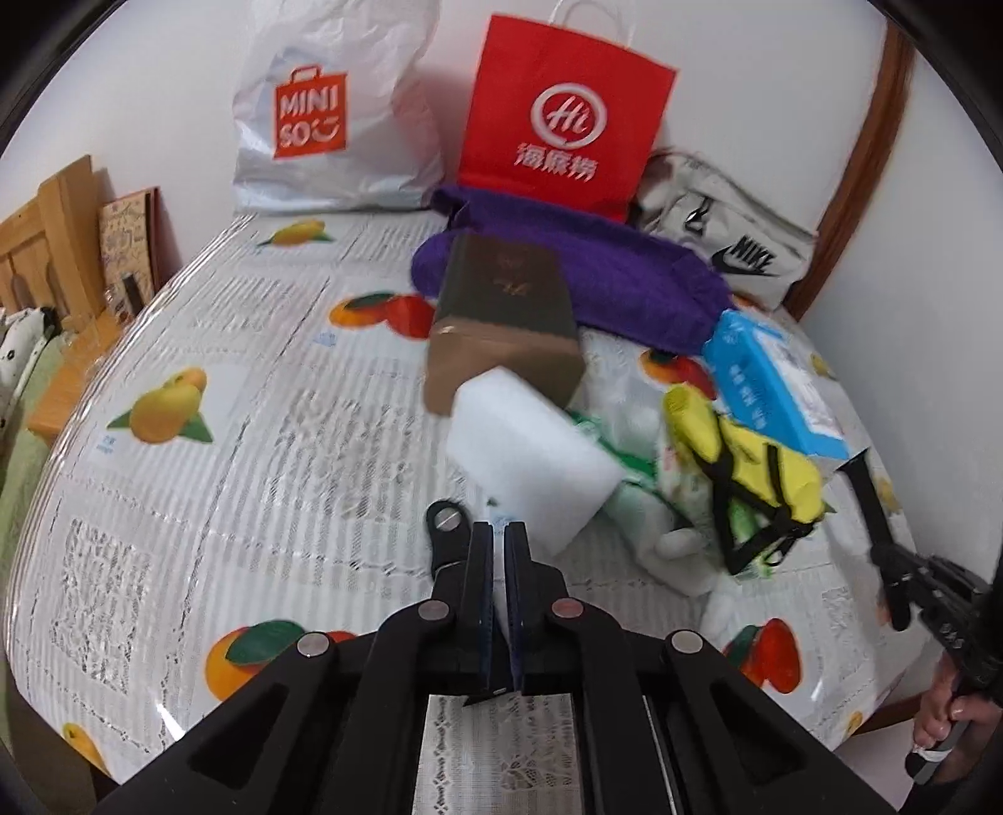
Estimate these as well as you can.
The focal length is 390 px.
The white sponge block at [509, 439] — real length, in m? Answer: 0.081 m
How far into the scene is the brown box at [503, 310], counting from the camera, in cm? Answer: 19.2 cm
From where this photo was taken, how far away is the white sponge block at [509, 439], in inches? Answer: 6.4 in
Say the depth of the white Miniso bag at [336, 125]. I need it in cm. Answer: 26.0 cm
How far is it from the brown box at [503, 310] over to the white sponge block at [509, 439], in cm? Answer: 7.2 cm
